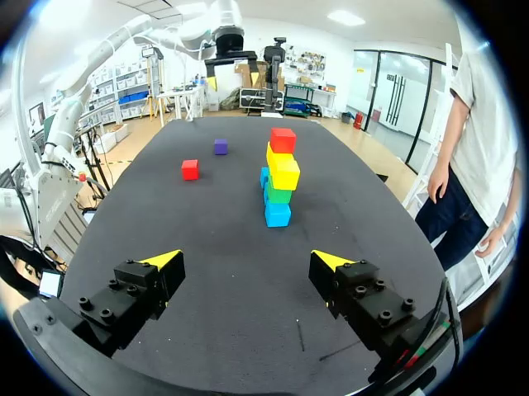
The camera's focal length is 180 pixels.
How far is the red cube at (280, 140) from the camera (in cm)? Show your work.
True span ≈ 3.4 cm
Edge pixels: (271, 140), (295, 141)
Span in the image = √((295 − 271)² + (141 − 140)²) = 24 px
Distance from the camera = focal length × true span ÷ span in the image = 180 × 3.4 ÷ 24 = 25.5 cm
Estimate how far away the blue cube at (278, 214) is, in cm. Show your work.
True span ≈ 3.5 cm
Edge pixels: (265, 214), (290, 214)
Span in the image = 290 − 265 = 25 px
Distance from the camera = focal length × true span ÷ span in the image = 180 × 3.5 ÷ 25 = 25.2 cm
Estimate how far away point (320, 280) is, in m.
0.086
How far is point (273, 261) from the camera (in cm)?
21.0
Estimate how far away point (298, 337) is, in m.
0.132
